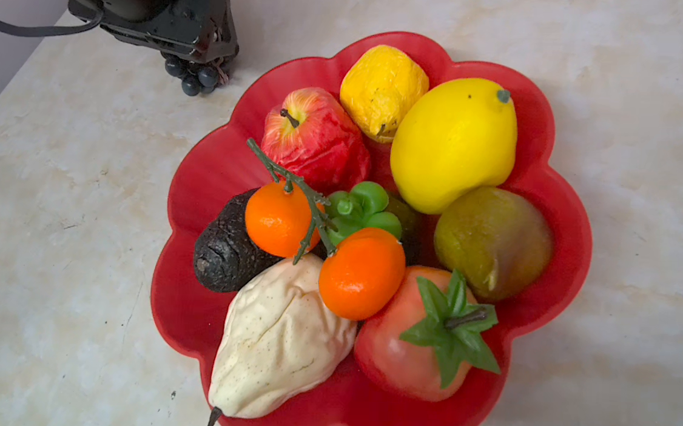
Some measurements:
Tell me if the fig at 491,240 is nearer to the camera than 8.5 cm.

No.

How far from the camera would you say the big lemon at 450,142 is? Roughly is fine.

The big lemon at 450,142 sits about 21 cm away.

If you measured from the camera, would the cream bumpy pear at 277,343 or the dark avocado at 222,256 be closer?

Looks like the cream bumpy pear.

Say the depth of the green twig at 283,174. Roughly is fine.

The depth is 21 cm.

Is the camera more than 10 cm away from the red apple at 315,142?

Yes.

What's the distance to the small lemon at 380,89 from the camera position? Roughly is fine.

It's about 26 cm away.

